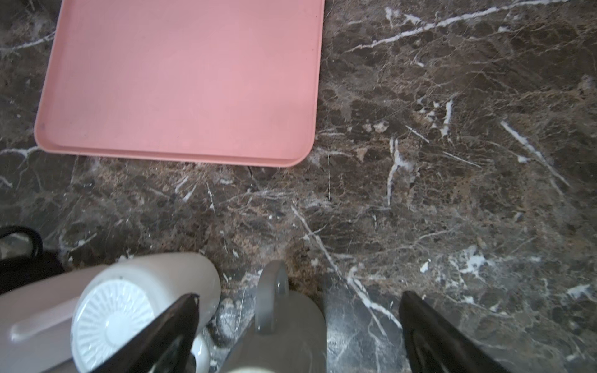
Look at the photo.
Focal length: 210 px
Input: What move in the plane normal to the approach direction makes the tool tip face the pink tray at x=185, y=80 head-on? (in mm)
Output: Left by 144 millimetres / up by 78 millimetres.
Input: Still short of the pink tray at x=185, y=80 after the jaws advance 300 millimetres straight ahead? (yes/no)
Output: No.
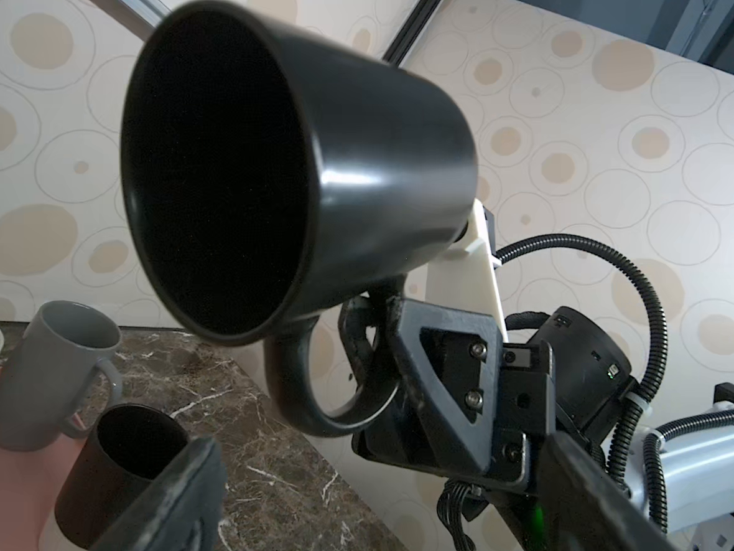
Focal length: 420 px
Input: Still short of the black mug at x=135, y=442 after the jaws advance 500 millimetres straight ahead? (yes/no)
Output: No.
